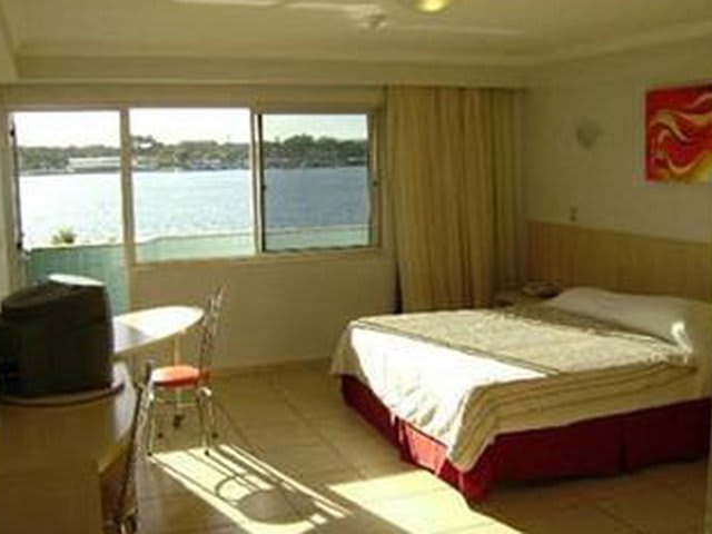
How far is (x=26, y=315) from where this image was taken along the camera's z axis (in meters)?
3.04

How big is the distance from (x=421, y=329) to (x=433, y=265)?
5.08 ft

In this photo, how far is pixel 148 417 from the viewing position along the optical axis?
14.6ft

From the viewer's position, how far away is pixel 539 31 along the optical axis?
504 centimetres

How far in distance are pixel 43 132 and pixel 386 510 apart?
3528 mm

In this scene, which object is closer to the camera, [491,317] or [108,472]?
[108,472]

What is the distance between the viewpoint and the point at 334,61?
5.92 m

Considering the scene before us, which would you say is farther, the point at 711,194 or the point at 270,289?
the point at 270,289

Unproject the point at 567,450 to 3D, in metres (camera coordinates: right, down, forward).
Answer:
(1.01, 0.87, 4.06)

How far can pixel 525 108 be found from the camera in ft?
21.9

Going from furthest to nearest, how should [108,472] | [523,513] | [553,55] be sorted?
[553,55] → [523,513] → [108,472]

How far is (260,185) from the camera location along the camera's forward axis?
20.6 ft

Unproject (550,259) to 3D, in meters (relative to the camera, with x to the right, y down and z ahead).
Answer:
(1.46, -0.05, 6.45)

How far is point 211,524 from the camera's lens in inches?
146

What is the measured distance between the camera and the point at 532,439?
3988 millimetres

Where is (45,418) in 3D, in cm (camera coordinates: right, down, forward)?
(-105, 51, 291)

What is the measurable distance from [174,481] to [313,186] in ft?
9.34

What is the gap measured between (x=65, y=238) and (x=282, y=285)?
153cm

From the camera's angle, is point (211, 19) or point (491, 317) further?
point (491, 317)

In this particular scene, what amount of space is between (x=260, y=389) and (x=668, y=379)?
9.08ft

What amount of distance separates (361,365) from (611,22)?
2394 mm

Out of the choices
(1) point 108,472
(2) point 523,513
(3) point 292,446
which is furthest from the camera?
(3) point 292,446

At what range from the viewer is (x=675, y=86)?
506 centimetres
